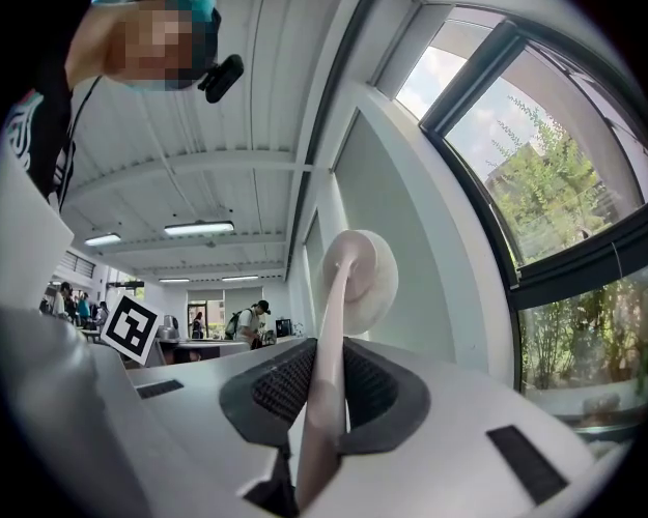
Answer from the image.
Question: What distance separates pixel (292,163) from the camera? No need to be exact.
Answer: 146 cm

Question: What's the z-distance of pixel (279,127) from the camera? No need to be exact.
Answer: 122 cm

Question: Say how far pixel (279,127) is from pixel (369,394). No need to be exact.
Answer: 182 cm

